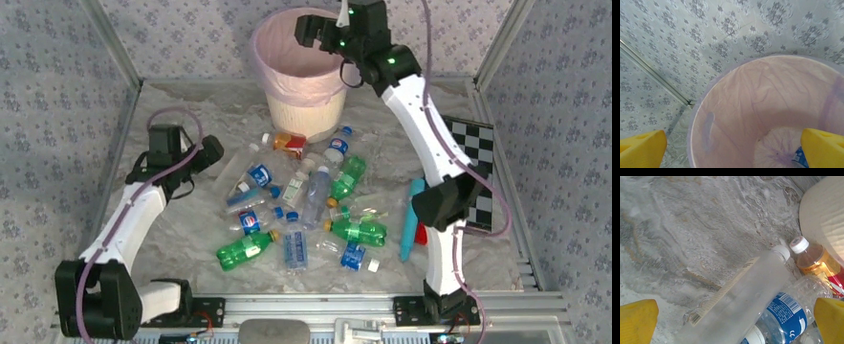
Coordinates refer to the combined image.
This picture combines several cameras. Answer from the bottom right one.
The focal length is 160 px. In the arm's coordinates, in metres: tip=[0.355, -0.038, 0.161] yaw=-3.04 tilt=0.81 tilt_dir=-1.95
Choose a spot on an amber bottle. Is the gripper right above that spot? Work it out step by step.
Amber bottle: at (816, 266)
Going straight down, the gripper lands at: (691, 297)
Offset right in the image: about 0.202 m
Offset up in the image: about 0.048 m
Image right, in the arm's axes = (cos(yaw), sin(yaw)) = (cos(-3.04), sin(-3.04)) = (-0.995, -0.101)
Image up, in the arm's axes = (-sin(yaw), cos(yaw)) = (0.101, -0.995)
Move = offset right * image right + offset up * image up = 0.202 * (-0.995, -0.101) + 0.048 * (0.101, -0.995) = (-0.196, -0.068) m
Goal = tip + move = (0.355, -0.038) + (-0.196, -0.068) = (0.159, -0.106) m
Distance to move = sqrt((-0.196)^2 + (-0.068)^2) = 0.207 m
Lined up (within 0.02 m)? 0.207 >= 0.02, so no
